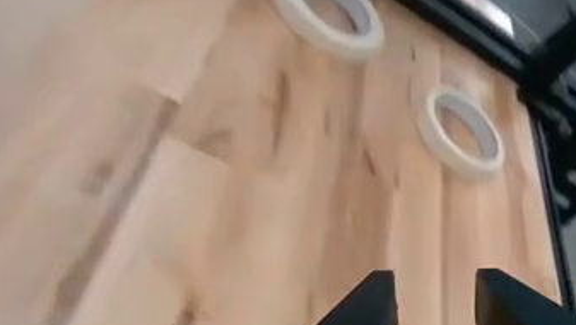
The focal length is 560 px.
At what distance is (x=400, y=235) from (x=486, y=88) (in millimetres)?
304

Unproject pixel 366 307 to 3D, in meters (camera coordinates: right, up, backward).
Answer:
(0.012, -0.022, -0.084)

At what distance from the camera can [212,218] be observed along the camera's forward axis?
34.8 cm

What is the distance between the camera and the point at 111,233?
31.3 cm

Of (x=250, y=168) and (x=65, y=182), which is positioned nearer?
(x=65, y=182)

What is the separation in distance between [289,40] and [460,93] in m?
0.216

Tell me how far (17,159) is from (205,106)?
4.97 inches

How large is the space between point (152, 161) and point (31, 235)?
83 mm

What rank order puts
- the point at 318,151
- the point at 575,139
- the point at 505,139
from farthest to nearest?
the point at 575,139 → the point at 505,139 → the point at 318,151

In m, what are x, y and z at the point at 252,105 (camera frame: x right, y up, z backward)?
(-0.025, 0.042, -0.426)

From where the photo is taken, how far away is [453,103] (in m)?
0.556

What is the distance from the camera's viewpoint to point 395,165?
1.531 ft

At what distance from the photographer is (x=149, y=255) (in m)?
0.315

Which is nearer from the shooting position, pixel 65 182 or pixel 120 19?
pixel 65 182

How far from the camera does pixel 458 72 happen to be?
2.053 feet

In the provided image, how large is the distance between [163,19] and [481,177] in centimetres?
30.5

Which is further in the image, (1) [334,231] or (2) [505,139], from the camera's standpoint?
(2) [505,139]

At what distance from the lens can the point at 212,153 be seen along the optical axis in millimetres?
380

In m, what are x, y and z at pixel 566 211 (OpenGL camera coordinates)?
(0.427, -0.073, -0.792)

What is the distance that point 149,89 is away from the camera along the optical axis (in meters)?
0.387

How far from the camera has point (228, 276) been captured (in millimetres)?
329

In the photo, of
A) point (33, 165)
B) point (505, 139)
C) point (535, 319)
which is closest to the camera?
point (535, 319)

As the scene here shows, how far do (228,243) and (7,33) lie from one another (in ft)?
0.585
